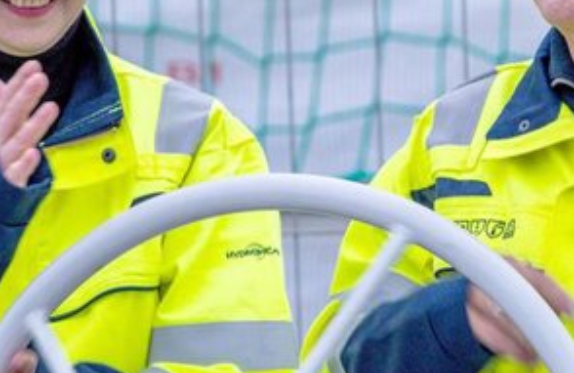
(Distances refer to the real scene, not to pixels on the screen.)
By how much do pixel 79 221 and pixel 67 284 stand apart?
48.7 inches

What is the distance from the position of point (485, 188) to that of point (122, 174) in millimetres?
430

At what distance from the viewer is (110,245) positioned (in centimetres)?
488

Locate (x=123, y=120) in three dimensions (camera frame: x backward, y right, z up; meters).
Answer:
(-6.14, -0.19, 0.08)

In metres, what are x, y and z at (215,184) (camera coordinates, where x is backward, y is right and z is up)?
(-4.80, -0.06, 0.00)

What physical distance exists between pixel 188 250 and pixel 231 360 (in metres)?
0.16

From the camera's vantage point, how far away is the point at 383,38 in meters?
10.5

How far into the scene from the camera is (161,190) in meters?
6.17

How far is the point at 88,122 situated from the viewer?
6.06m

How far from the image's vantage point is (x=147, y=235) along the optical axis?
4872mm

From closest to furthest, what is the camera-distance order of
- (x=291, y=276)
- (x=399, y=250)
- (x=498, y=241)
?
(x=399, y=250) → (x=498, y=241) → (x=291, y=276)

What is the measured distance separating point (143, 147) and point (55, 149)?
0.21 metres

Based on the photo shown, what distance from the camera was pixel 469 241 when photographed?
4687mm

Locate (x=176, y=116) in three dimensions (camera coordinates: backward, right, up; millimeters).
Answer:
(-6301, -131, 84)

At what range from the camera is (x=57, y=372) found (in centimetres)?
497

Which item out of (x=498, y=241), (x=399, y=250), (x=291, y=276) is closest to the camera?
(x=399, y=250)

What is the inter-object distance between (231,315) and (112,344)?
14cm

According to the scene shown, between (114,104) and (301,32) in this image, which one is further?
(301,32)

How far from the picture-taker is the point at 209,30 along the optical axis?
10491mm

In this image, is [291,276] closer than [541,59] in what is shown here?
No

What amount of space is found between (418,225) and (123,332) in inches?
54.4

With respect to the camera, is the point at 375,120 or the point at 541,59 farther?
the point at 375,120

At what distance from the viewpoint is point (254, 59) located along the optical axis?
1047cm
